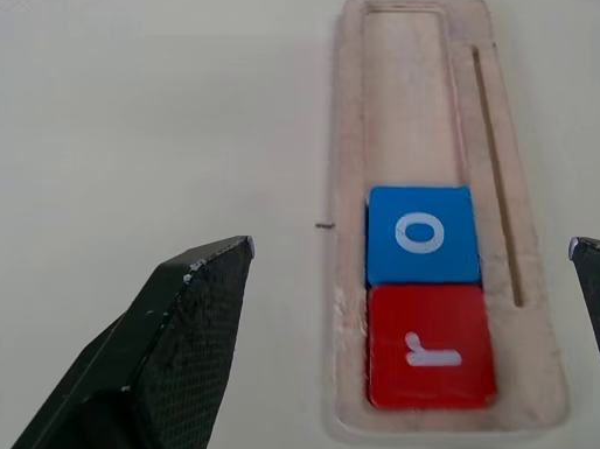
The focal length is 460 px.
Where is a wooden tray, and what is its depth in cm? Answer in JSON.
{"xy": [421, 109], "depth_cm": 15.8}
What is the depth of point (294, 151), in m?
0.150
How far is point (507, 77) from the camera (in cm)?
16.6
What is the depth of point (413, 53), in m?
0.170
